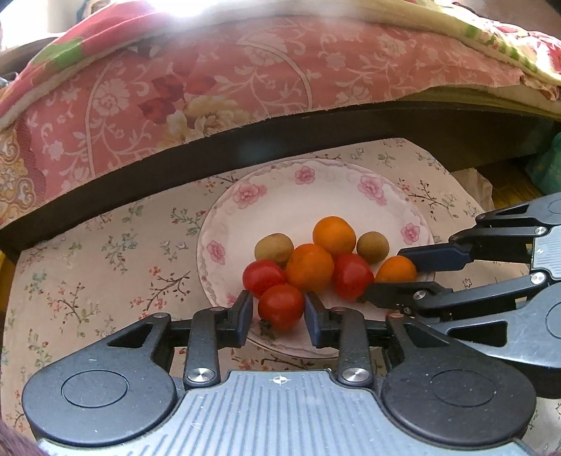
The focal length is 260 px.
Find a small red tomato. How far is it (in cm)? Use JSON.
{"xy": [353, 274], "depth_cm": 17.2}
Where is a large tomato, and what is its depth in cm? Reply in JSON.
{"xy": [281, 304], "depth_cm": 15.0}
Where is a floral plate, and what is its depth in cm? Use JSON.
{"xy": [285, 196], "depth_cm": 24.6}
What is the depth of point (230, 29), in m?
0.202
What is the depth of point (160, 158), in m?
0.251
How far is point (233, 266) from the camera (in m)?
0.202
